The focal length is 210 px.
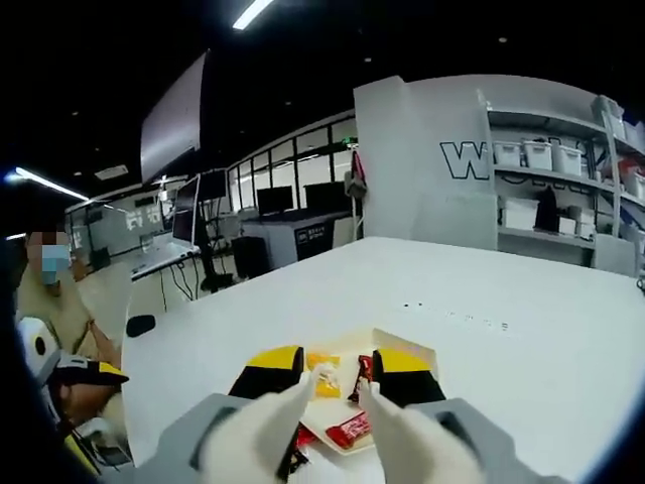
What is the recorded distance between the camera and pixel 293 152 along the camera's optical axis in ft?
13.402

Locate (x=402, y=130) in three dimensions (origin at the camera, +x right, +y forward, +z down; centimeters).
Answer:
(82.7, 218.5, -149.3)

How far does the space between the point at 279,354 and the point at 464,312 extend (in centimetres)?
43.9

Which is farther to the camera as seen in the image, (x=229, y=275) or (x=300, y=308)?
(x=229, y=275)

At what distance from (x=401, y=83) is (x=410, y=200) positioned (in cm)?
159.1

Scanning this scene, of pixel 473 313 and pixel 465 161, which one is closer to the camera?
pixel 473 313

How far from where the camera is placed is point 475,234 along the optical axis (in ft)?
2.993

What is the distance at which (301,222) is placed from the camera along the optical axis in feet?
7.373

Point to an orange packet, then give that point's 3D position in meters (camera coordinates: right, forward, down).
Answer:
(326, 381), at (-0.011, 0.243, 0.168)

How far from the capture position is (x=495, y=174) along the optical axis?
5.727 feet

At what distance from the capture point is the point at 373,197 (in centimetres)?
261.9

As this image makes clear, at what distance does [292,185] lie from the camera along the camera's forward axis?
434.3 cm

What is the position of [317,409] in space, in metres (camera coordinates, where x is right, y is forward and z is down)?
(-0.021, 0.213, 0.196)

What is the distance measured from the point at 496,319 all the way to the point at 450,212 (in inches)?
30.95

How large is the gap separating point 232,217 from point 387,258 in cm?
457.2

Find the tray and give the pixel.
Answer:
(413,351)

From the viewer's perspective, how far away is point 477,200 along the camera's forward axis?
0.899m

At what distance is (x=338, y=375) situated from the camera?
10.47 inches

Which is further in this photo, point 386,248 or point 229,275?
point 229,275
